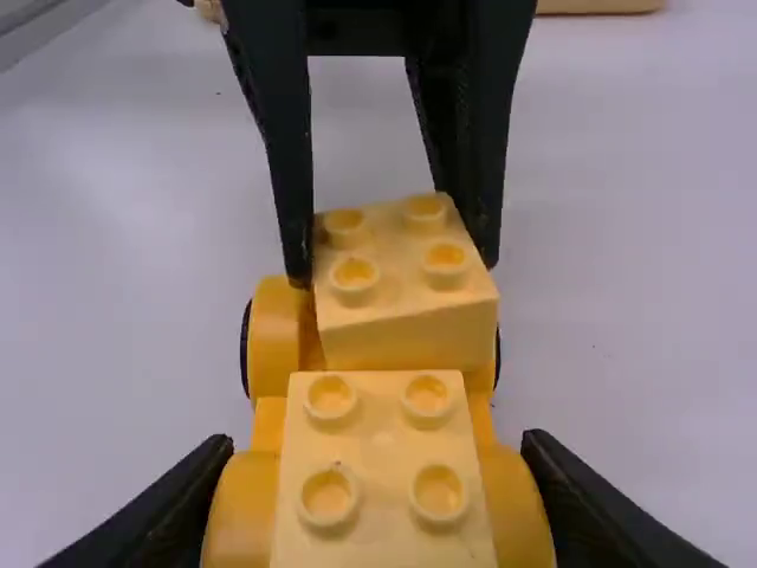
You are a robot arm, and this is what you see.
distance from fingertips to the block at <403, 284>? 3.7 centimeters
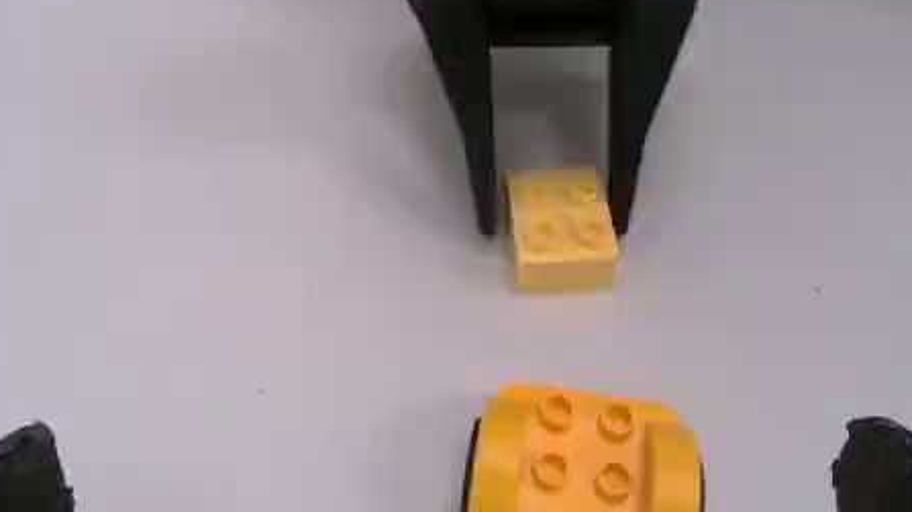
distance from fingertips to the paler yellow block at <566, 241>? 16.6 centimeters
